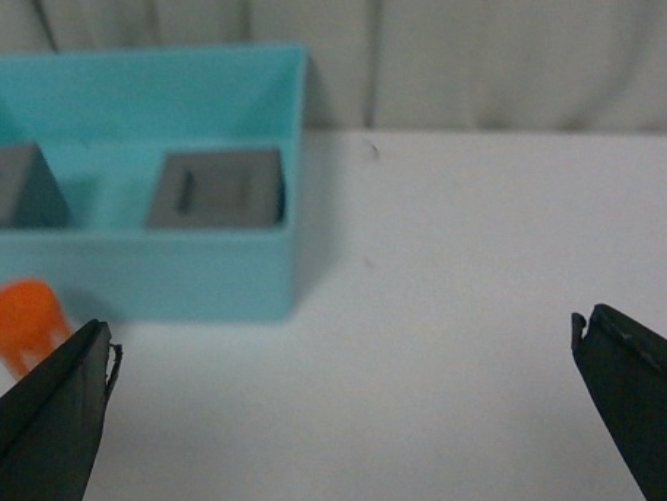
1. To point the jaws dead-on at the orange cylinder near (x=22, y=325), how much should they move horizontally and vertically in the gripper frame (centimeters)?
You'd move 15.3 cm left and 16.1 cm down.
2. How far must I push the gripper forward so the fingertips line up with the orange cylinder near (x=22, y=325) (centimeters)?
It's 17.3 cm.
